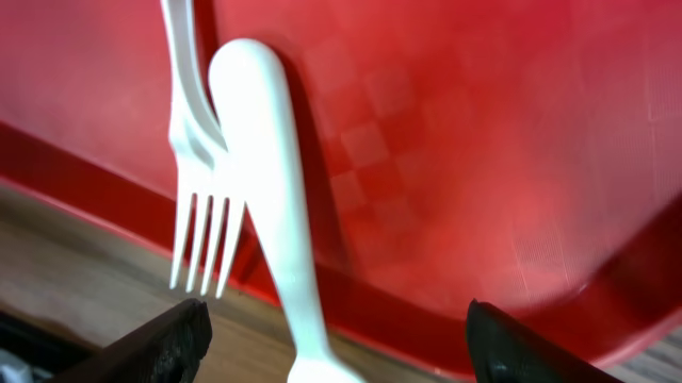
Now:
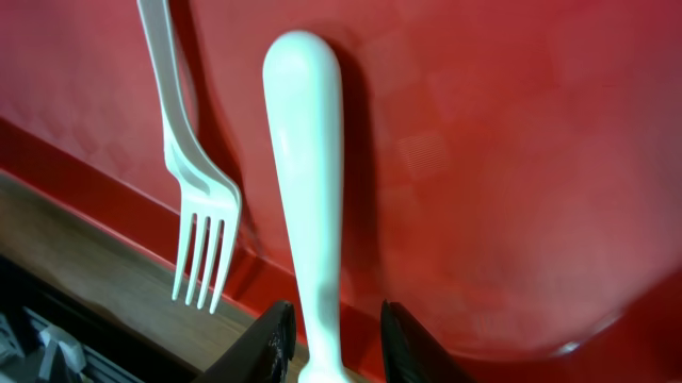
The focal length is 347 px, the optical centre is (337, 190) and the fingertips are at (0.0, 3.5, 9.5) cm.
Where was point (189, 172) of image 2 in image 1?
[198, 145]
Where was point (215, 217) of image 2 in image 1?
[219, 195]
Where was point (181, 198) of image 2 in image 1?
[181, 177]
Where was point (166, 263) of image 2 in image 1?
[161, 251]
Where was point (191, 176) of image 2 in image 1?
[199, 148]
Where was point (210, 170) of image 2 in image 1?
[219, 138]
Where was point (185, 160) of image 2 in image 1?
[198, 129]
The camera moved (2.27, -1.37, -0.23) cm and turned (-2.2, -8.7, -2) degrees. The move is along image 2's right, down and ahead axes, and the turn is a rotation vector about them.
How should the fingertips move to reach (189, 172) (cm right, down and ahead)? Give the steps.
Match in image 1: (198, 145)
Lens distortion: small
Without the rotation = (198, 145) rotated by (2.2, 8.7, 2) degrees = (257, 130)
Shift in x = 257 - 189 = 68 px
Pixels from centre = 257 - 337 = -80 px
Depth = (focal length · move right - pixels from centre · move ahead) / shift = (347 · 2.27 - (-80) · (-0.23)) / 68 = (787.69 - 18.4) / 68 = 769.29 / 68 = 11.3 cm
Right of the camera = (x - centre x) · depth / focal length = (189 - 337) · 11.3 / 347 = -4.8 cm
Down from the camera = (y - centre y) · depth / focal length = (172 - 190) · 11.3 / 347 = -0.6 cm
From the fingertips = (right, down, depth) - fingertips = (-4.8, -0.6, 11.3) - (0.0, 3.5, 9.5) = (-4.8, -4.1, 1.8) cm
Between the fingers? no
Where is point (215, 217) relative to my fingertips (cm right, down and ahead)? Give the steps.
Match in image 1: (219, 195)
Lens distortion: small
Without the rotation = (219, 195) rotated by (2.2, 8.7, 2) degrees = (275, 179)
Shift in x = 275 - 215 = 60 px
Pixels from centre = 275 - 337 = -62 px
Depth = (focal length · move right - pixels from centre · move ahead) / shift = (347 · 2.27 - (-62) · (-0.23)) / 60 = (787.69 - 14.26) / 60 = 773.43 / 60 = 12.9 cm
Right of the camera = (x - centre x) · depth / focal length = (215 - 337) · 12.9 / 347 = -4.5 cm
Down from the camera = (y - centre y) · depth / focal length = (217 - 190) · 12.9 / 347 = 1.0 cm
From the fingertips = (right, down, depth) - fingertips = (-4.5, 1.0, 12.9) - (0.0, 3.5, 9.5) = (-4.5, -2.5, 3.4) cm
Between the fingers? no
